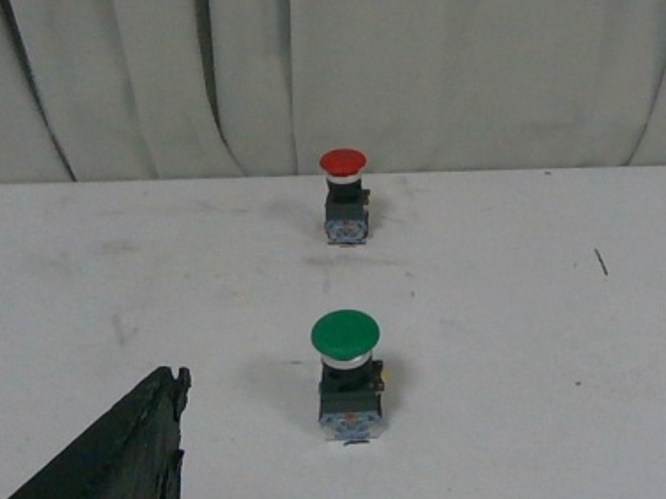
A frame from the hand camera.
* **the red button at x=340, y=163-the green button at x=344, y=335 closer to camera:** green button
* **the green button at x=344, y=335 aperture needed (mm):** 37
